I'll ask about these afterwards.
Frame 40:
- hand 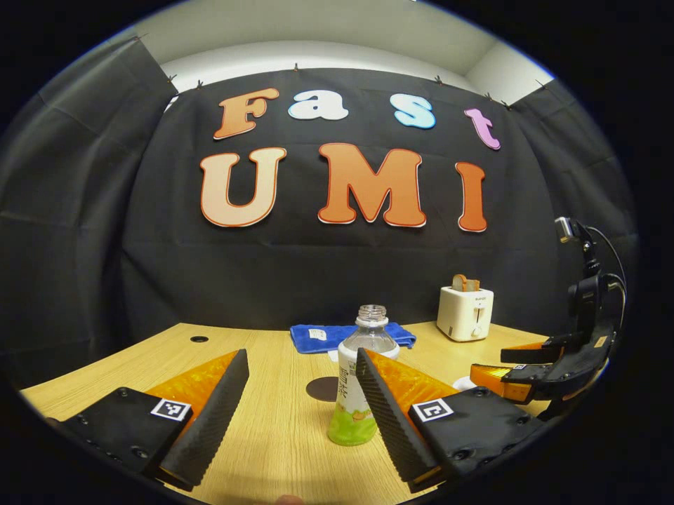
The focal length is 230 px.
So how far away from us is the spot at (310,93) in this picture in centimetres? 66.8cm
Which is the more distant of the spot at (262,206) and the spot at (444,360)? The spot at (262,206)
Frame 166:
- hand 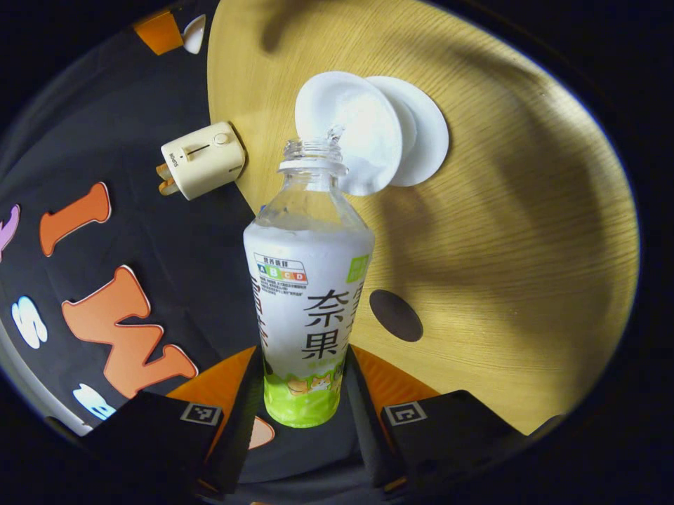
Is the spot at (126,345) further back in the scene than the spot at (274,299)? Yes
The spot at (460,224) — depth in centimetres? 15.4cm
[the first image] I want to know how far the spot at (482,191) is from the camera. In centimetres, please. 75.5cm
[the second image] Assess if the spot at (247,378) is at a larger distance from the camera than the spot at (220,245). No
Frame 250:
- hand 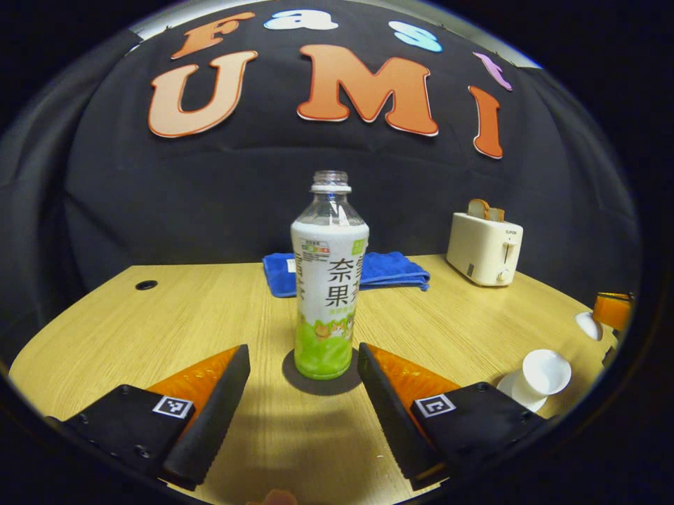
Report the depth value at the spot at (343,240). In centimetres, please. 14.3cm
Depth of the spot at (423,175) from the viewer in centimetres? 51.5cm
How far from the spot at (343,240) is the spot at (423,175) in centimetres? 48.1cm
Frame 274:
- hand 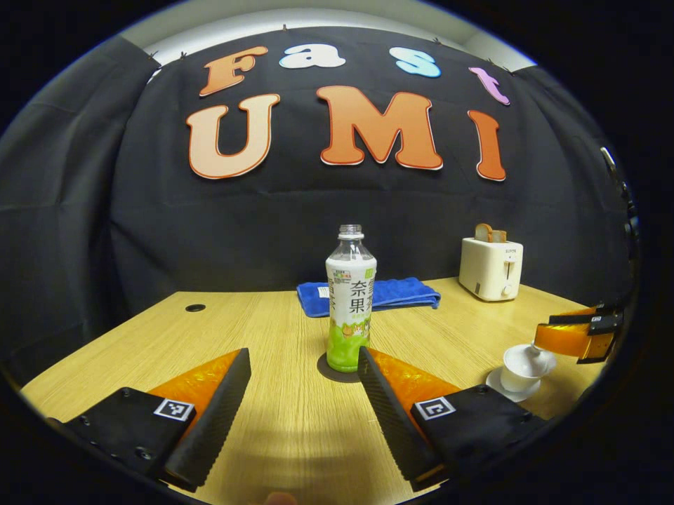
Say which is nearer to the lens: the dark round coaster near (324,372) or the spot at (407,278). The dark round coaster near (324,372)
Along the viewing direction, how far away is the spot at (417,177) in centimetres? 57.5cm
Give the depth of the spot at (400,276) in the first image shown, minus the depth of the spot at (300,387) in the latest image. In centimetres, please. 46.2cm
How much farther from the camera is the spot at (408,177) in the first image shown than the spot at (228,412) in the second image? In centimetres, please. 62.0cm
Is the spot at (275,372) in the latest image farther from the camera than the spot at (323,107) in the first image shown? No
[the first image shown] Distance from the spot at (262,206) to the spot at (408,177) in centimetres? 48.0cm
